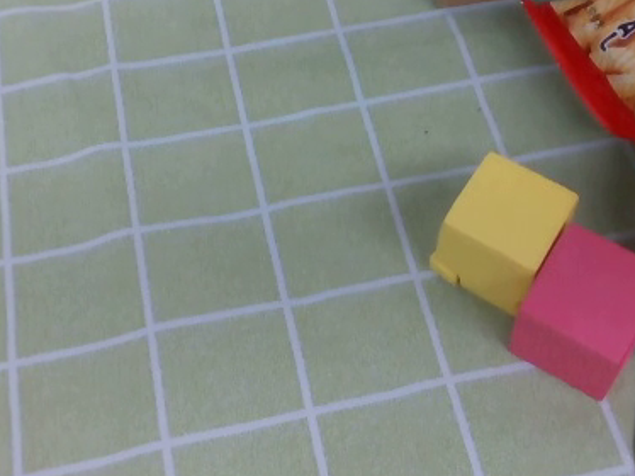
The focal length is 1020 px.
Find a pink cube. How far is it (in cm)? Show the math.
Pixel: (590, 301)
Edges: (552, 373), (619, 247)
Apparent size = √((619 - 552)² + (373 - 247)²) = 143 px
Real size ≈ 4.8 cm
Depth = focal length × real size / apparent size = 1020 × 4.8 / 143 = 34.2 cm
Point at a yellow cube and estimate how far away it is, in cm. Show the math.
Pixel: (503, 225)
Edges: (467, 290), (534, 171)
Apparent size = √((534 - 467)² + (290 - 171)²) = 137 px
Real size ≈ 4.9 cm
Depth = focal length × real size / apparent size = 1020 × 4.9 / 137 = 36.5 cm
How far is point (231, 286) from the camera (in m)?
0.370
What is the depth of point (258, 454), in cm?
33.5
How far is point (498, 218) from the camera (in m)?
0.344
